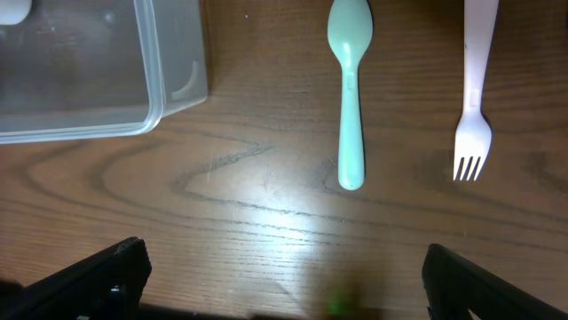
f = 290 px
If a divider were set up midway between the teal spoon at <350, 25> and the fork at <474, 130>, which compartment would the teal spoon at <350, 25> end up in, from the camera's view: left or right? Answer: Left
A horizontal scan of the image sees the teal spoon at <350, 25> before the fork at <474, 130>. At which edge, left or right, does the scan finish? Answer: Right
